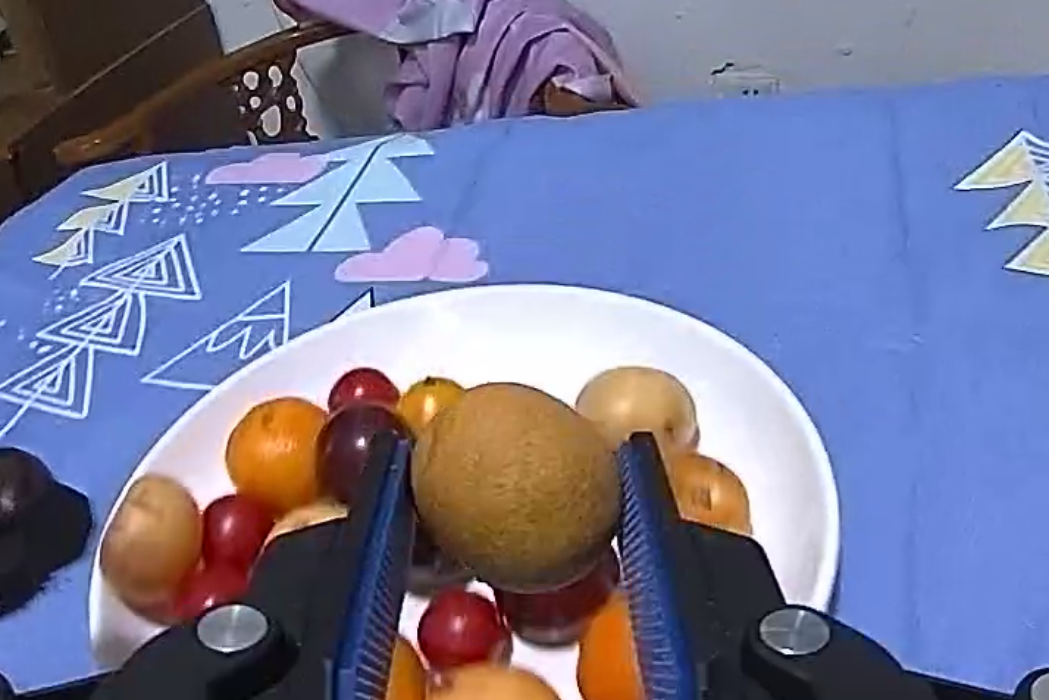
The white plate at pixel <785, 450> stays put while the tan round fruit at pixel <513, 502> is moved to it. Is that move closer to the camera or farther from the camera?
farther

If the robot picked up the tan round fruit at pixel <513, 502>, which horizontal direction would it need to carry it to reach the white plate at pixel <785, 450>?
right

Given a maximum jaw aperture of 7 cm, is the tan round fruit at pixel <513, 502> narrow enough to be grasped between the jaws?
yes

